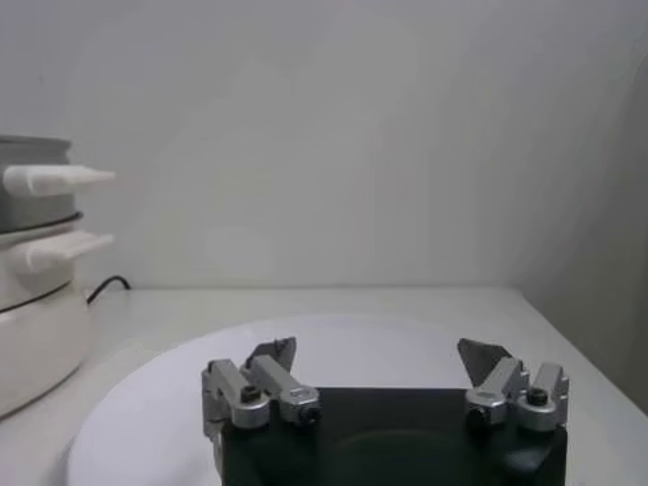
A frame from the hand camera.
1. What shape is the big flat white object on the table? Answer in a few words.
Round, like a disc.
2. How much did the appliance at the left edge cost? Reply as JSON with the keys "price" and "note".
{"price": null, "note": "The photo doesn't show what it cost."}
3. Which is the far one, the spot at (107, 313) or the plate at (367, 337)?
spot at (107, 313)
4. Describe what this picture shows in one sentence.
A robot gripper with two open metal jaws is over a pale surface with a large white disc on it, with part of a stacked white and grey appliance on the left and plain walls behind.
